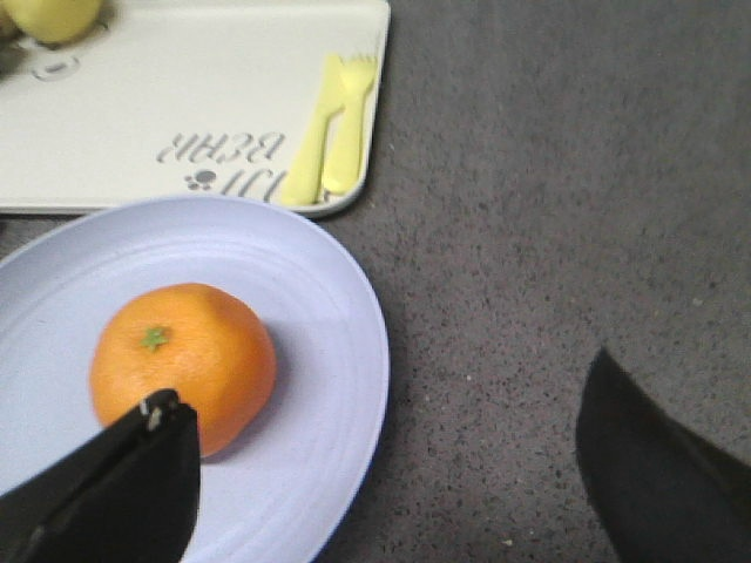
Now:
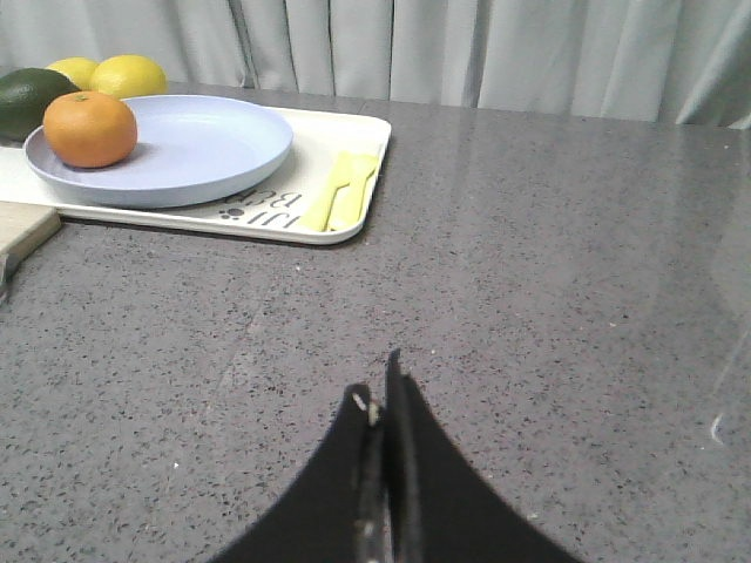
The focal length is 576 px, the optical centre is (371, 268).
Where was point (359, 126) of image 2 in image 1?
[347, 7]
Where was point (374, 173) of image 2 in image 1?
[374, 84]
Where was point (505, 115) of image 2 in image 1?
out of view
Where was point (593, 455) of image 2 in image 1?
hidden
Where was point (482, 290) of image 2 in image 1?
[524, 264]
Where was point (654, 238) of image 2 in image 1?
[743, 145]
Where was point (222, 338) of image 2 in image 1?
hidden
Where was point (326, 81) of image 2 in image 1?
out of view
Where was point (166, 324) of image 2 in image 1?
hidden
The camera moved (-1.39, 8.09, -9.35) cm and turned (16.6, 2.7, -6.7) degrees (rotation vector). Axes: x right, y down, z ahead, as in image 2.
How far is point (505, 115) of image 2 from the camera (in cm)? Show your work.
Match in image 1: out of view, so can't triangulate
Depth ≈ 69.9 cm
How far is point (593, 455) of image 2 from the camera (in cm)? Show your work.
Match in image 1: hidden, so can't triangulate
Depth ≈ 28.3 cm
